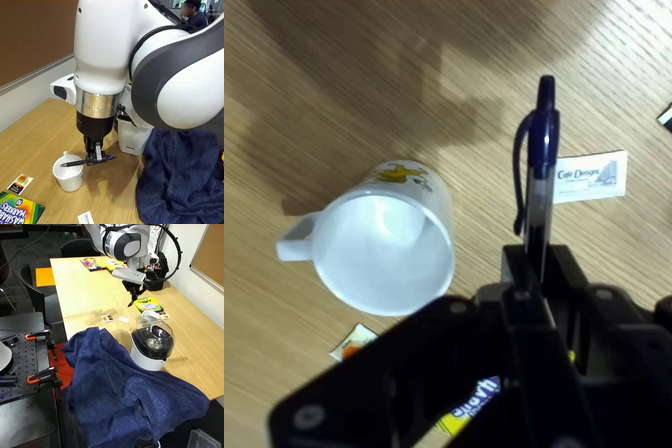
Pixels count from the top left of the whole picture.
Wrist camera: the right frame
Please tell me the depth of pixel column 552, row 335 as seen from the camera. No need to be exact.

about 0.10 m

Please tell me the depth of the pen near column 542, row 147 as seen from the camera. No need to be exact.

about 0.16 m

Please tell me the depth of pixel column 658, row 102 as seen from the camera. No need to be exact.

about 0.32 m

